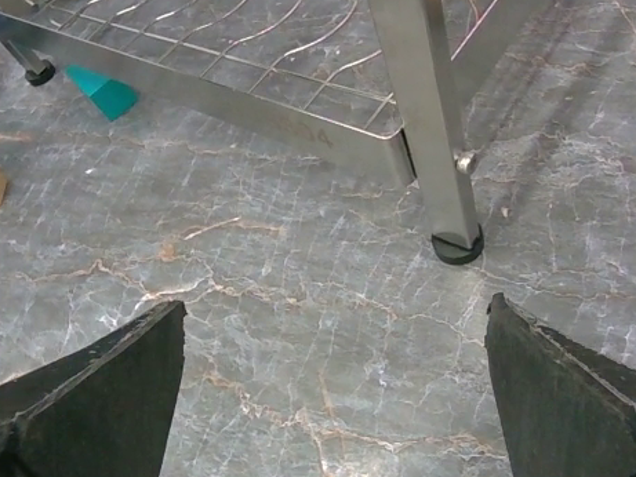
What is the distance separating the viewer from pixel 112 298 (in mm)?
329

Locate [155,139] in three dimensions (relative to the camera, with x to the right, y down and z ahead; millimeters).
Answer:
(-105, -64, 391)

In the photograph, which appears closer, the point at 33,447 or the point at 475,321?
the point at 33,447

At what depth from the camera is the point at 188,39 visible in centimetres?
44.4

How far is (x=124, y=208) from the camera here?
365mm

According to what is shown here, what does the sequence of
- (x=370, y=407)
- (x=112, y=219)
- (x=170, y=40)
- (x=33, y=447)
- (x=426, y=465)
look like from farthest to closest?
(x=170, y=40), (x=112, y=219), (x=370, y=407), (x=426, y=465), (x=33, y=447)

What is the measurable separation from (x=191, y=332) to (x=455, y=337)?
13.0cm

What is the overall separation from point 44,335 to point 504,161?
0.260 meters

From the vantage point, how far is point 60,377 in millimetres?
96

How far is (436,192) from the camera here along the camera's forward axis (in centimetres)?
23.8

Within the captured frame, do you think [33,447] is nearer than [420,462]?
Yes

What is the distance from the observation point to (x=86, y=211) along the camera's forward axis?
1.232 ft

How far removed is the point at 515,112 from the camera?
0.304 meters

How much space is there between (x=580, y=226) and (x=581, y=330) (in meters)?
0.049

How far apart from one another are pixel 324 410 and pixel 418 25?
159 mm

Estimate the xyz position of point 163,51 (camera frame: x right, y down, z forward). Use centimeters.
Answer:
(-11.3, -13.8, 44.5)

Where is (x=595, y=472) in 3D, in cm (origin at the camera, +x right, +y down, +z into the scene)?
(4.0, 3.4, 8.4)

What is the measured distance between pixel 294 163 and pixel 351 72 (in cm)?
7.2

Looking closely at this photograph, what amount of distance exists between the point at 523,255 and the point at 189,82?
6.85 inches

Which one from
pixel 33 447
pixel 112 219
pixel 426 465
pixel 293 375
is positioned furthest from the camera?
pixel 112 219

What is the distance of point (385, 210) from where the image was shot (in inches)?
11.71

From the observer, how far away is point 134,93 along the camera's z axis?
419 mm
